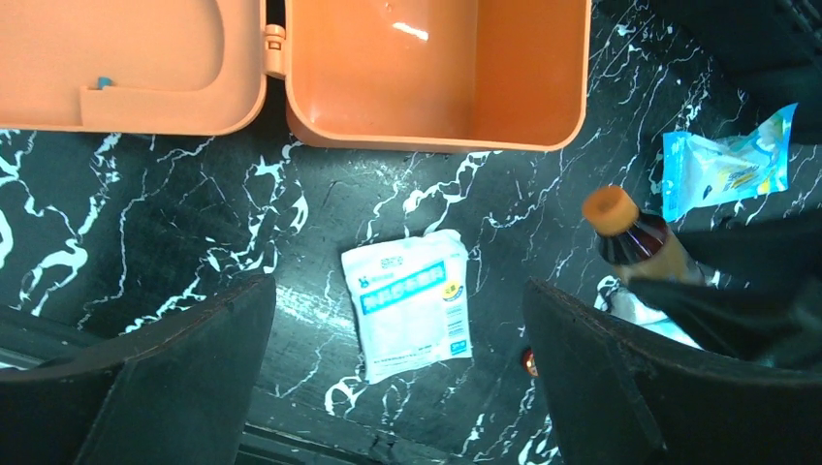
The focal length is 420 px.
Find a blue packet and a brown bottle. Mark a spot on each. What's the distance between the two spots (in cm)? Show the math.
Blue packet: at (729, 170), depth ≈ 39.6 cm
Brown bottle: at (641, 247), depth ≈ 26.0 cm
Offset across the image ≈ 17.8 cm
Depth offset = 39.6 - 26.0 = 13.6 cm
Total distance = √(offset across the image² + depth offset²) = √(17.8² + 13.6²) = 22.4 cm
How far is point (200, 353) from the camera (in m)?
0.096
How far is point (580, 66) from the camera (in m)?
0.223
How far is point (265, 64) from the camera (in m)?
0.175
